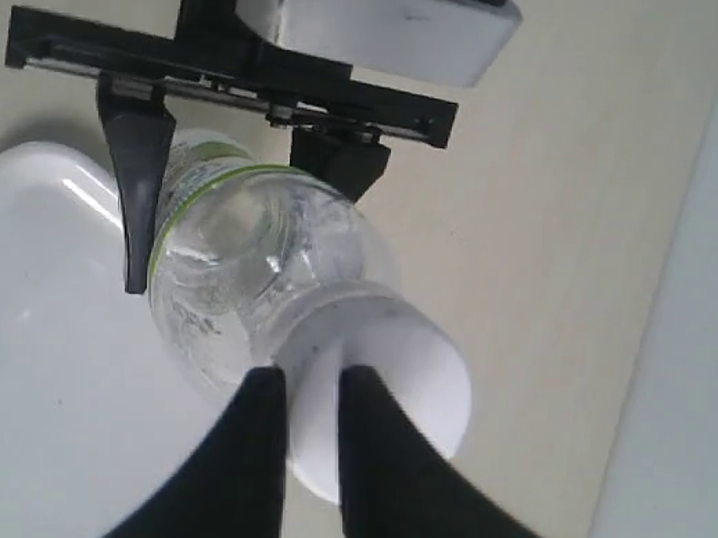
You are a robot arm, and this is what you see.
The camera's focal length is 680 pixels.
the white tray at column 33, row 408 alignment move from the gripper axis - Left 12.3 cm / down 11.0 cm
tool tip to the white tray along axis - 16.3 cm
